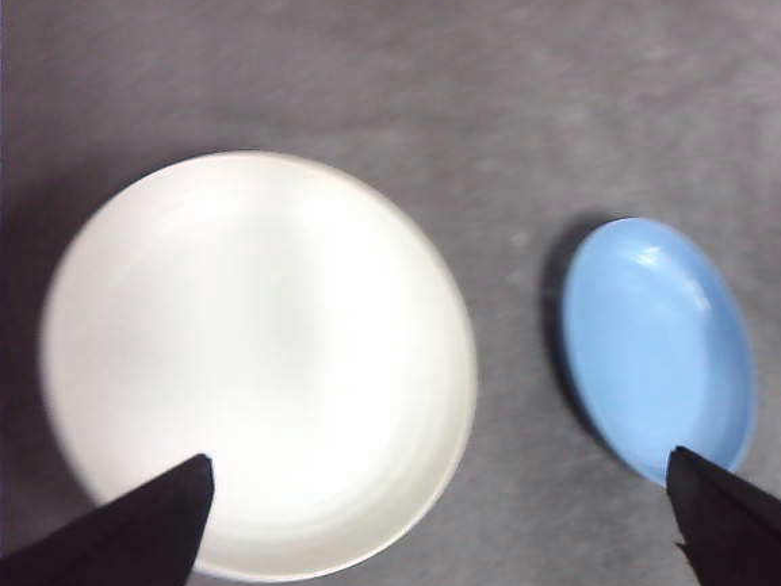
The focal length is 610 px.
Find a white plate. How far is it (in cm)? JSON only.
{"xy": [259, 362], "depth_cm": 30.5}
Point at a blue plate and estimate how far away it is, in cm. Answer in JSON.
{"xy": [659, 344], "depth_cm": 46.5}
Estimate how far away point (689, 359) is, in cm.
47.8
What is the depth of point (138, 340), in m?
0.277
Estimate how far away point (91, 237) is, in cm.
25.9
